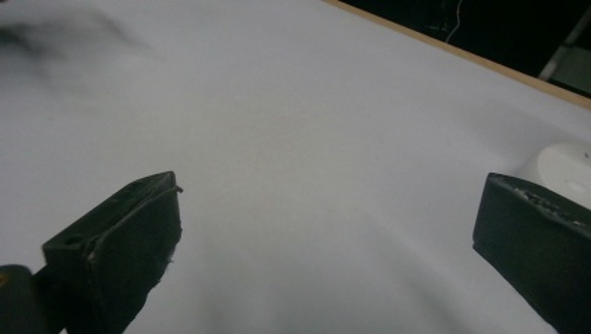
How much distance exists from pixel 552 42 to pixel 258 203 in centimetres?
203.2

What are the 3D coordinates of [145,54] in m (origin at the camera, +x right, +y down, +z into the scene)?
(-0.156, -0.117, 0.315)

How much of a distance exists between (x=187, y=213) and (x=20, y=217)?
0.285ft

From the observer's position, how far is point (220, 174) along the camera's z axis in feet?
0.66

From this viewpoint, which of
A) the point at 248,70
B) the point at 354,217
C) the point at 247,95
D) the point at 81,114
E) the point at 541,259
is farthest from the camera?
the point at 248,70

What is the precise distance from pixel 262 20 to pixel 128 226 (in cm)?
42.6

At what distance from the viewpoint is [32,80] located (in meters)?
0.26

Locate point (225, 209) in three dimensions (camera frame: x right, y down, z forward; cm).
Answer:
(-4.2, 2.6, 18.2)

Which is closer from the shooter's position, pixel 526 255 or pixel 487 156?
pixel 526 255

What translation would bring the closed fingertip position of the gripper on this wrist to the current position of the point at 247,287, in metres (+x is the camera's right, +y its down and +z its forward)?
(-0.032, 0.053, 0.036)

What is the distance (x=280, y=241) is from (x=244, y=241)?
0.066ft

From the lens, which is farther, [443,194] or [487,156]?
[487,156]

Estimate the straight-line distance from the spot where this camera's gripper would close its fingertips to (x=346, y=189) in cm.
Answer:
9.6

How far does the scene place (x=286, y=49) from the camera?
36.3 centimetres

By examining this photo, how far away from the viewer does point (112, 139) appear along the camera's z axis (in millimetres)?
215

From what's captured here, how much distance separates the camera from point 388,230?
0.600 feet

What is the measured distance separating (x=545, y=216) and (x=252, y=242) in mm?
132

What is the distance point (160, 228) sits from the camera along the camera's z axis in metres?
0.08

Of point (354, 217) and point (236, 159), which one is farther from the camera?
point (236, 159)

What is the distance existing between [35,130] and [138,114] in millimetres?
67

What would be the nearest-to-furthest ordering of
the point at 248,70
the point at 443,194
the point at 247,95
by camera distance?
the point at 443,194 → the point at 247,95 → the point at 248,70

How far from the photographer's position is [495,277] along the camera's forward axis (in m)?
0.17

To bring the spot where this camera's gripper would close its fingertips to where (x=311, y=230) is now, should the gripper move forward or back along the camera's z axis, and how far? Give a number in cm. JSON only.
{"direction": "forward", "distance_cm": 6.5}

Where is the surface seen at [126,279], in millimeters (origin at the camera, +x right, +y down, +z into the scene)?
(-35, 24, 63)

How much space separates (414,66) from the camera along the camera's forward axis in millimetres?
369

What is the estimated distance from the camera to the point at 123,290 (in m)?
0.06

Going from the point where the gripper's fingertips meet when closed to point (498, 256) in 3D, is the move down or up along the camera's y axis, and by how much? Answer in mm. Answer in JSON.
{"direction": "down", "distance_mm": 17}
